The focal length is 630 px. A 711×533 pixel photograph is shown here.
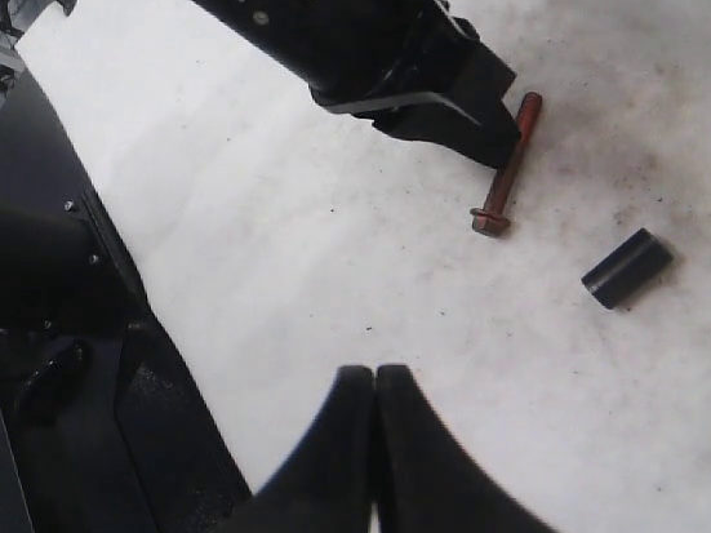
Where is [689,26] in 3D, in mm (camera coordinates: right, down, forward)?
(148, -106, 272)

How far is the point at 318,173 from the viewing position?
394 mm

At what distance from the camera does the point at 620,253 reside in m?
0.262

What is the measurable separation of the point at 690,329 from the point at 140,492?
0.360 m

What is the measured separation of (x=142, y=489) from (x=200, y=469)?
0.060m

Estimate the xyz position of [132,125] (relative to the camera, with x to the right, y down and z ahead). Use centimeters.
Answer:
(-18.9, -12.0, 53.9)

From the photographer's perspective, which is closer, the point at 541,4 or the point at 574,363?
the point at 574,363

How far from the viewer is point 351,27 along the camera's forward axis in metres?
0.221

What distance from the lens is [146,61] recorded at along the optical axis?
1.784 feet

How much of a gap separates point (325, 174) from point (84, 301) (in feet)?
0.813

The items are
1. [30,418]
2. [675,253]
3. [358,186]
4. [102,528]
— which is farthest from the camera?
[30,418]

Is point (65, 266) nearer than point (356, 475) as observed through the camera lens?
No

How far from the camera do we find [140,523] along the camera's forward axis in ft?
1.427

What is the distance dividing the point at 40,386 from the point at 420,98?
41.9cm

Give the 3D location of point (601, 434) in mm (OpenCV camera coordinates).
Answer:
(104, 70, 268)

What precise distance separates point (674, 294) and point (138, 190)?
1.332ft

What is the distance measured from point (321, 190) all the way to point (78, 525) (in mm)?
308

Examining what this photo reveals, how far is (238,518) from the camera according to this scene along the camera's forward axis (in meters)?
0.071

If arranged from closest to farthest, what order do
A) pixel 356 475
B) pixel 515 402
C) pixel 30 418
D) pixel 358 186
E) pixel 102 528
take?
pixel 356 475, pixel 515 402, pixel 358 186, pixel 102 528, pixel 30 418

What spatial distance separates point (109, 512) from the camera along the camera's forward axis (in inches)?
18.01

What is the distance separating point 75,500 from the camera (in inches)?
19.04

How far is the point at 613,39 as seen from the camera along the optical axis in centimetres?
29.3

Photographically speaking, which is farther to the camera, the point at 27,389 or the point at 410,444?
the point at 27,389
